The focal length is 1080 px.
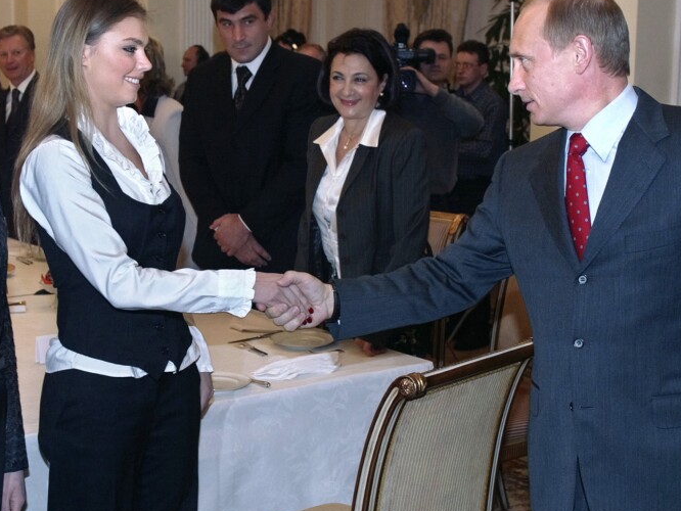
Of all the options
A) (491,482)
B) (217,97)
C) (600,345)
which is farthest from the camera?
(217,97)

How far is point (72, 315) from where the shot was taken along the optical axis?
7.04ft

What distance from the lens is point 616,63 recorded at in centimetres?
193

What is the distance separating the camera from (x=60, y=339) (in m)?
2.15

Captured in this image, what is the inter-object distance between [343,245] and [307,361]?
26.7 inches

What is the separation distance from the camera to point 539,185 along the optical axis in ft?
6.73

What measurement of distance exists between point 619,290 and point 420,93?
3039 mm

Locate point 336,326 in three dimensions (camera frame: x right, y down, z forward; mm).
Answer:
(-8, 158, 2402)

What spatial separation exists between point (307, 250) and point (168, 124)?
4.80 ft

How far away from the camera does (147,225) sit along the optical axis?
219 centimetres

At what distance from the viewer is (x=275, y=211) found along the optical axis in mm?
4092

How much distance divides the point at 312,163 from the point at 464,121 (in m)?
1.42

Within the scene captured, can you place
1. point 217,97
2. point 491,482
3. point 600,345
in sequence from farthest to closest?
point 217,97 > point 491,482 > point 600,345

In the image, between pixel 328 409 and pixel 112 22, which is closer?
pixel 112 22

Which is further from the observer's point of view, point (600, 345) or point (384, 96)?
point (384, 96)

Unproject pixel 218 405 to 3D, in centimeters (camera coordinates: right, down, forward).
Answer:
(-29, 35, 253)

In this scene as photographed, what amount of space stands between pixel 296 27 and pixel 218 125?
25.8 feet

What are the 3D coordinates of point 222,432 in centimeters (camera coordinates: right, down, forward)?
(-28, 42, 255)

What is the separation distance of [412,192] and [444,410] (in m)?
1.35

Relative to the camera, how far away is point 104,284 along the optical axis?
6.74ft

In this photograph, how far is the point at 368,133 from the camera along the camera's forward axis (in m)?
3.48

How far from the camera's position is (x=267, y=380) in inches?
107

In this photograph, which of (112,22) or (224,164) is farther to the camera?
(224,164)
